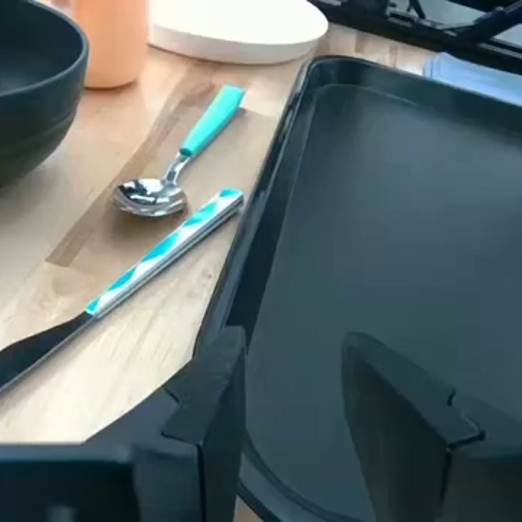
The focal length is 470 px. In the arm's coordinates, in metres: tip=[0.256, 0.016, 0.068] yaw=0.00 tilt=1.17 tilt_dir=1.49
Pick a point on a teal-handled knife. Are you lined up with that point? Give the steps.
Teal-handled knife: pixel (205, 224)
Spot straight below the gripper: (236, 487)
Error right in the picture ≈ -0.022 m
Error up in the picture ≈ 0.132 m
Picture right, in the arm's axes = (cos(yaw), sin(yaw)) = (cos(0.00), sin(0.00)) = (1.000, 0.000)
Picture up, in the arm's axes = (-sin(yaw), cos(yaw)) = (0.000, 1.000)
Move = error right × picture right + error up × picture up = -0.022 × (1.000, 0.000) + 0.132 × (0.000, 1.000) = (-0.022, 0.132) m
Target = tip + move = (0.256, 0.016) + (-0.022, 0.132) = (0.234, 0.148) m
Length of the move = √((-0.022)² + 0.132²) = 0.134 m
Lined up (within 0.02 m)? 0.134 ≥ 0.02, so no
